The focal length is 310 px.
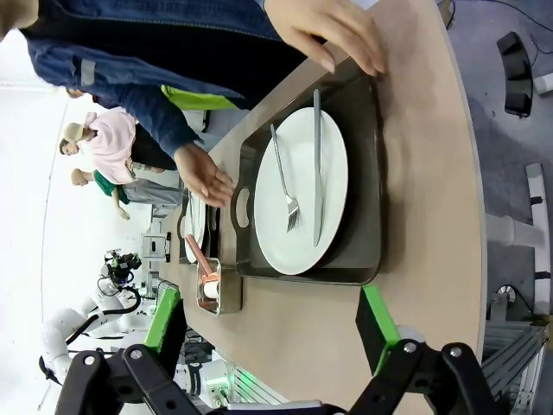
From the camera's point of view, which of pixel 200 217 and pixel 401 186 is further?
pixel 200 217

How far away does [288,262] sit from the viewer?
482 millimetres

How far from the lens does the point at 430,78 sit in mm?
296

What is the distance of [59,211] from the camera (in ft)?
11.31

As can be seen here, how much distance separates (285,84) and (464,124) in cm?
40.1

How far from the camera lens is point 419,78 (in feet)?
1.02

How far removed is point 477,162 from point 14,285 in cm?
484.3

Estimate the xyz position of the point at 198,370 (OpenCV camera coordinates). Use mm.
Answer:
(-285, 568, 1011)

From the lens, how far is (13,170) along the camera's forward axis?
3101mm

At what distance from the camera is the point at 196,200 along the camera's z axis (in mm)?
1004

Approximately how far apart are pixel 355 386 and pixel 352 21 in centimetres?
43.7

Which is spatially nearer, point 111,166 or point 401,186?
point 401,186

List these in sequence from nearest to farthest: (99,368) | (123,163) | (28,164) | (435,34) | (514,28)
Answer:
(99,368) < (435,34) < (514,28) < (123,163) < (28,164)

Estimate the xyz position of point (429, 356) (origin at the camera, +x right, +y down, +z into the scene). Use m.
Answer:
(0.051, 0.048, 0.089)

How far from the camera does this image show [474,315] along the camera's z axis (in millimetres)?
233

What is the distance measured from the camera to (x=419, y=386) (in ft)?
0.29

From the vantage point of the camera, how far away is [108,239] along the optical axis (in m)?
3.78

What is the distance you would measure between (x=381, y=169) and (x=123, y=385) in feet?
1.11

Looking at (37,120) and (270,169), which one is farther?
(37,120)

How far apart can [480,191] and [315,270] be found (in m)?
0.26

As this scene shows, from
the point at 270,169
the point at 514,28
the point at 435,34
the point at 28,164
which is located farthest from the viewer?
the point at 28,164

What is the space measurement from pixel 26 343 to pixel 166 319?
4.95 meters

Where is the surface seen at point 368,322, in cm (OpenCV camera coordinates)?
(3.7, 4.4, 11.7)
